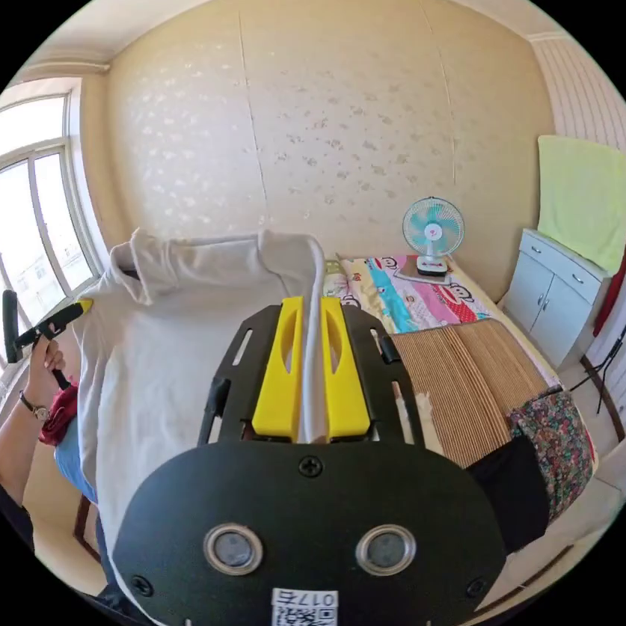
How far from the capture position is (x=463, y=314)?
3.176 feet

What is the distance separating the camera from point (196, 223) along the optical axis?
1544 mm

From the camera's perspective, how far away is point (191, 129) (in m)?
1.10

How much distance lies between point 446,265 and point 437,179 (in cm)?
68.1

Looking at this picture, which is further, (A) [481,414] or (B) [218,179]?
(B) [218,179]

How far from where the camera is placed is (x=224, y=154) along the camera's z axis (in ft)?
4.11

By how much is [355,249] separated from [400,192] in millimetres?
588

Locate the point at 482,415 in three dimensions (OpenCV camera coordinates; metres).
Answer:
(0.562, 0.346, 0.524)

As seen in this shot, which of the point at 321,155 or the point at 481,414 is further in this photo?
the point at 321,155

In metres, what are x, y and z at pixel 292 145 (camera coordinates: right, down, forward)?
(-0.145, -1.214, 1.243)

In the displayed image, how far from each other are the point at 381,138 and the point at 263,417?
5.828 ft

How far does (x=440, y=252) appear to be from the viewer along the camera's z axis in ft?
4.19

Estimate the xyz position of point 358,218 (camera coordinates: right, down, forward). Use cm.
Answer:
(36.1, -74.3, 153.7)

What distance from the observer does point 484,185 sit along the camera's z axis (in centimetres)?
118.7

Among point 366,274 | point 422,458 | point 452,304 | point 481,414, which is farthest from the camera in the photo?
point 366,274

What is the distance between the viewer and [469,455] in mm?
433

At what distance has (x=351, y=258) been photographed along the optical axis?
1.70 metres

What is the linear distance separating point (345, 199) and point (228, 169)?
939 millimetres

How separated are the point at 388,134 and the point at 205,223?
160.9cm

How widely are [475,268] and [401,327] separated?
1.35 metres

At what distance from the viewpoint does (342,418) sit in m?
0.06

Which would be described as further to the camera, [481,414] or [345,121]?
[345,121]

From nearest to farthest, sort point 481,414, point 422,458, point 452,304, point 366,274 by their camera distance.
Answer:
point 422,458 → point 481,414 → point 452,304 → point 366,274
